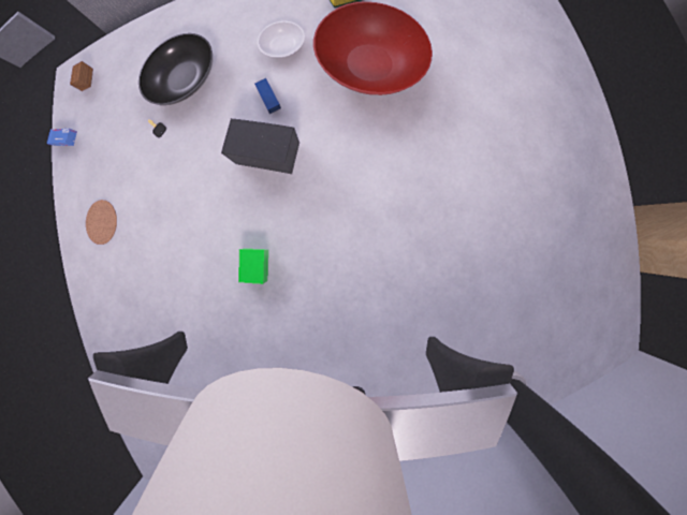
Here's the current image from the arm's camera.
Q1. Pick the nearer of the bowl @ (373, 48) and the block @ (261, 145).
1: the block
2: the bowl
A1. 1

Q2. how far away is the key @ (158, 129) from the camera in this shot
1: 0.464 meters
2: 3.677 meters
3: 1.845 meters
4: 0.926 meters
A2. 1

Q3. Can you tell how far the point at (503, 501) is from the camera?
1: 0.192 meters
2: 0.338 meters
A3. 2

Q4. Determine whether the coaster @ (101, 222) is positioned at a distance of less than 0.9 meters from the camera.
1: Yes
2: No
A4. 1

Q5. What distance separates the point at (209, 370) from the camera?
1: 0.497 meters
2: 1.044 meters
3: 2.191 meters
4: 0.237 meters
A5. 1

Q6. what is distance of the point at (266, 70) to the camera
1: 0.468 meters
2: 1.943 meters
3: 3.959 meters
4: 0.954 meters
A6. 1

Q7. Distance, the key @ (158, 129) to the coaster @ (101, 222)?
1: 0.208 meters
2: 0.387 meters
A7. 1

